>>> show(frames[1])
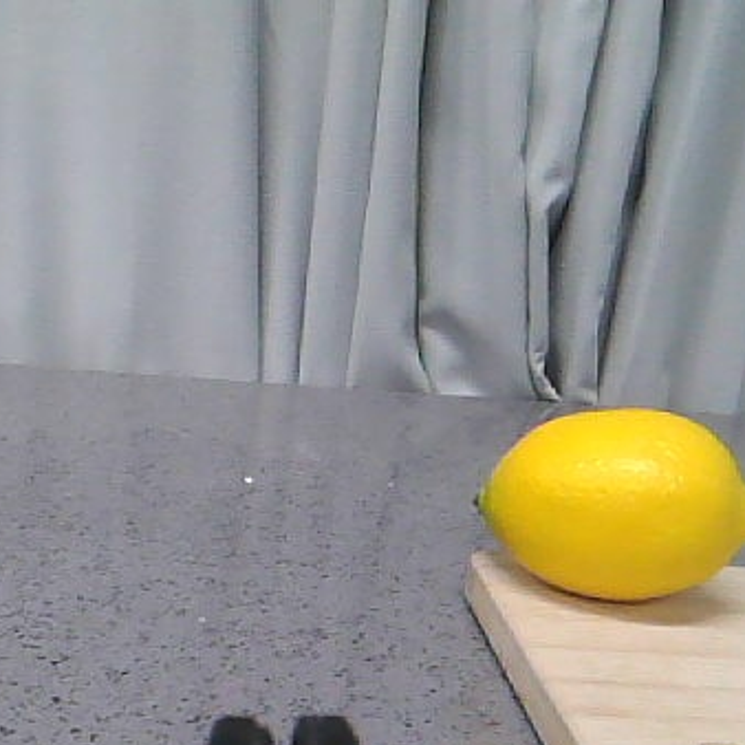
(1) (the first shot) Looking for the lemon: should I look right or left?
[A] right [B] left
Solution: [A] right
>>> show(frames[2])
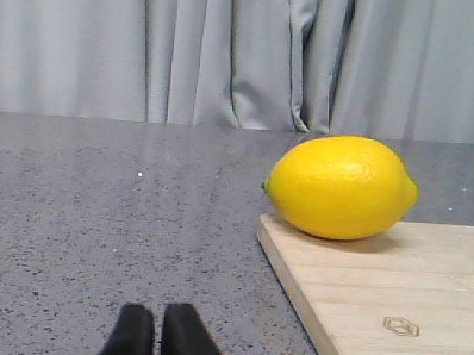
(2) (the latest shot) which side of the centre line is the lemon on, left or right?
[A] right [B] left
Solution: [A] right
